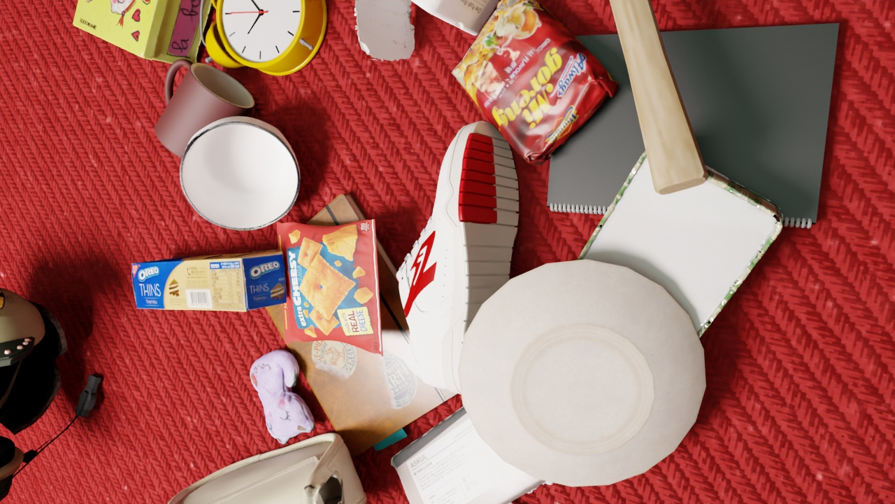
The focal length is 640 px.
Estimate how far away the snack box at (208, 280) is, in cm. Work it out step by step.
Endpoints: (133, 290), (285, 277)
Real size ≈ 16.8 cm
Apparent size = sqrt((285 - 133)^2 + (290 - 277)^2) = 153 px
Depth = focal length * real size / apparent size = 640 * 16.8 / 153 = 70.3 cm
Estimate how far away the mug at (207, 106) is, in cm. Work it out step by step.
Endpoints: (156, 137), (239, 82)
Real size ≈ 10.8 cm
Apparent size = sqrt((239 - 156)^2 + (137 - 82)^2) = 100 px
Depth = focal length * real size / apparent size = 640 * 10.8 / 100 = 69.1 cm
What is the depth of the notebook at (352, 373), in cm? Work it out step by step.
Endpoints: (309, 220), (420, 417)
Real size ≈ 23.5 cm
Apparent size = sqrt((420 - 309)^2 + (417 - 220)^2) = 226 px
Depth = focal length * real size / apparent size = 640 * 23.5 / 226 = 66.5 cm
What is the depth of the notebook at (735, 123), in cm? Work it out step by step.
Endpoints: (550, 160), (824, 158)
Real size ≈ 22.1 cm
Apparent size = sqrt((824 - 550)^2 + (160 - 158)^2) = 274 px
Depth = focal length * real size / apparent size = 640 * 22.1 / 274 = 51.6 cm
